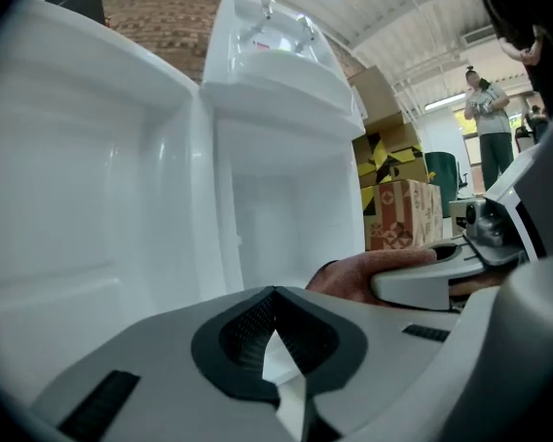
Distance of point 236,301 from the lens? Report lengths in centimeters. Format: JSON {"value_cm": 8.4}
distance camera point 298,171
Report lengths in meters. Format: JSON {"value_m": 0.357}
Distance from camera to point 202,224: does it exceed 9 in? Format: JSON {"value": false}
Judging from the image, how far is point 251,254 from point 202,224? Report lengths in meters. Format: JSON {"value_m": 0.242}
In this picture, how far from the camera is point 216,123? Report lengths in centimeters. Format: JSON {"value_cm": 14.0}
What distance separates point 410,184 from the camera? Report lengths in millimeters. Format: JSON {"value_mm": 285}
